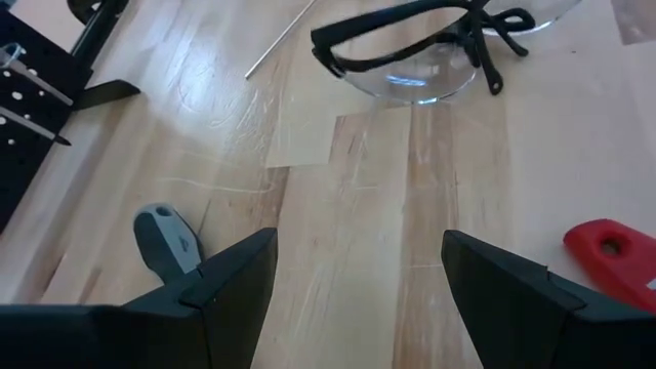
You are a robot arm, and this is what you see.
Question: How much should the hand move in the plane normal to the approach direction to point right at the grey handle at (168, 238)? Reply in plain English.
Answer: It's 9.8 centimetres to the left and 3.0 centimetres down in the gripper's frame.

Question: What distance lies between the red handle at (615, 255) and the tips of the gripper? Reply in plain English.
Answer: It measures 8.3 centimetres.

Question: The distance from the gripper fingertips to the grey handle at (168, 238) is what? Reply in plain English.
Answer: 12.0 centimetres away.

